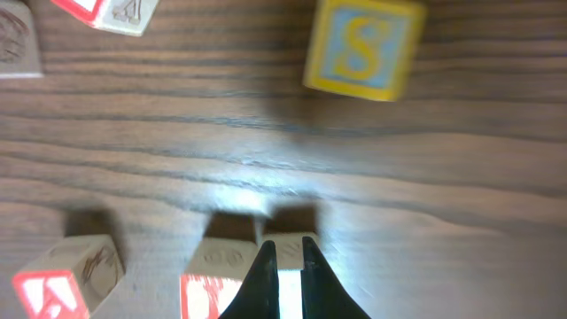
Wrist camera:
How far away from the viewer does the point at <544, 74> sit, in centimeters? About 11.7 cm from the camera.
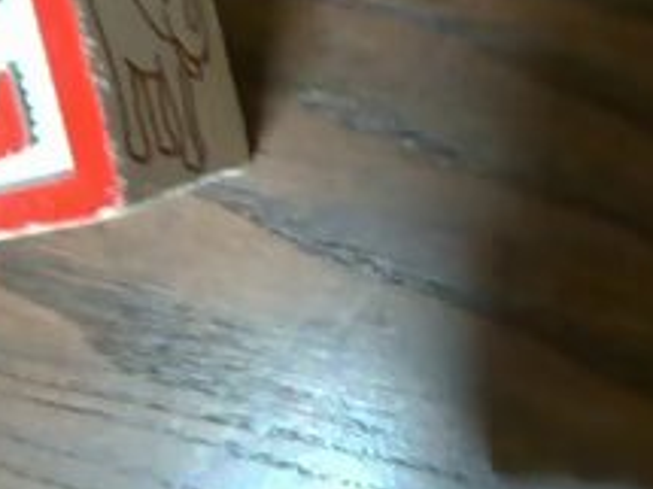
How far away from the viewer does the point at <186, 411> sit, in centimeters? About 12.0 cm from the camera.
